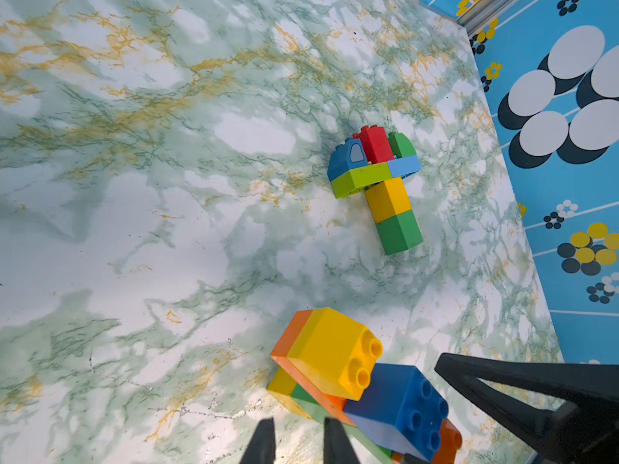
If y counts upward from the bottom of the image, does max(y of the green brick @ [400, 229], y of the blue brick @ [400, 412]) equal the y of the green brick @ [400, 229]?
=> yes
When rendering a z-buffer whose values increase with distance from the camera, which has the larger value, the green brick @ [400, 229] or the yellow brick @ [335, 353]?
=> the green brick
